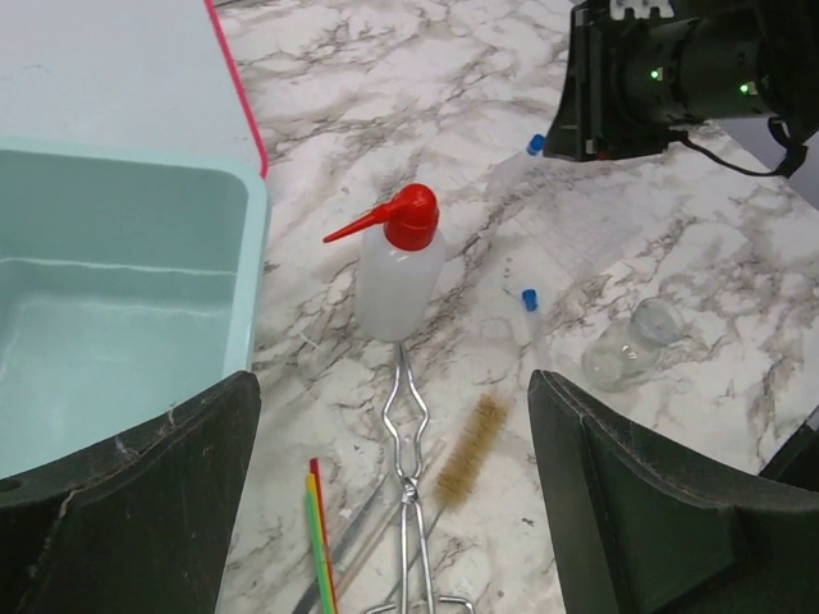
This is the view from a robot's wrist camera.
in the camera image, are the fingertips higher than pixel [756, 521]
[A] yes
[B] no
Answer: A
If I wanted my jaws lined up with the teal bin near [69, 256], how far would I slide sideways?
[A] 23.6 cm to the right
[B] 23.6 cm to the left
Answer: B
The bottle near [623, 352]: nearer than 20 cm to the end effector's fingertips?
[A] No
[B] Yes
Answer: A
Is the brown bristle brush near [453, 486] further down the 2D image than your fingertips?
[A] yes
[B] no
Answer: A
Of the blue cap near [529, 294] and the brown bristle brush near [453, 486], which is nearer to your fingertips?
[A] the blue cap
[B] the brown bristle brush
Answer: B
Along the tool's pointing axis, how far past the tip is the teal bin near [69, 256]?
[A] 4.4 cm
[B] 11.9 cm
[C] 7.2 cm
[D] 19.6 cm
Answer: D
